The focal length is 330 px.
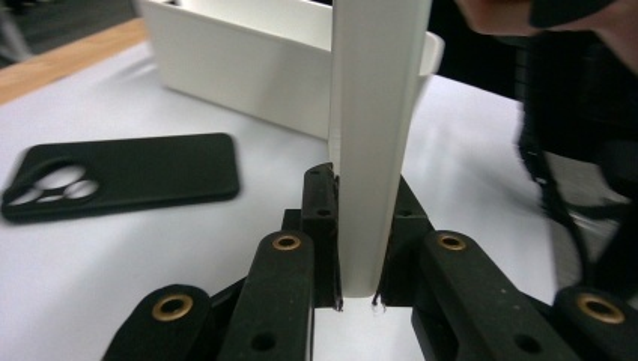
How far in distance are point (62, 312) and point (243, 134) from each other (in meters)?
0.195

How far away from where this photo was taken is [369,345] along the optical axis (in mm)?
201

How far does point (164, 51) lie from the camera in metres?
0.318

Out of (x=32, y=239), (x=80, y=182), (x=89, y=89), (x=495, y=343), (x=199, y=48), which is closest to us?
(x=495, y=343)

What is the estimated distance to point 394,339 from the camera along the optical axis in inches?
8.07

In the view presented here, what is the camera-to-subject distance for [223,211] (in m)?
0.255

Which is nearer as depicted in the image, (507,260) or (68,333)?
(68,333)

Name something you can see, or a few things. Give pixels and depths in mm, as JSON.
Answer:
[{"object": "black phone case", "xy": [121, 176], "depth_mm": 252}]

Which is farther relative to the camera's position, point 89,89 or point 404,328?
point 89,89

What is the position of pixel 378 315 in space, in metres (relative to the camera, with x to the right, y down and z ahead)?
(0.039, 0.088, 0.214)

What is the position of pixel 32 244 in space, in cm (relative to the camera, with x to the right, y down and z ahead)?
(-19.0, 4.2, 21.5)

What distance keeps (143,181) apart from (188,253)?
73mm

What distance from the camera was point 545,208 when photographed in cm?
30.5

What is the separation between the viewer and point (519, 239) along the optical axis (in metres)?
0.275

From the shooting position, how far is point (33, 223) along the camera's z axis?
0.226 m

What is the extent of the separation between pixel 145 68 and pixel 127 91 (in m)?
0.050

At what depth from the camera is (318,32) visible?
346 mm

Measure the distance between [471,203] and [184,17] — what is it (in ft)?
0.999
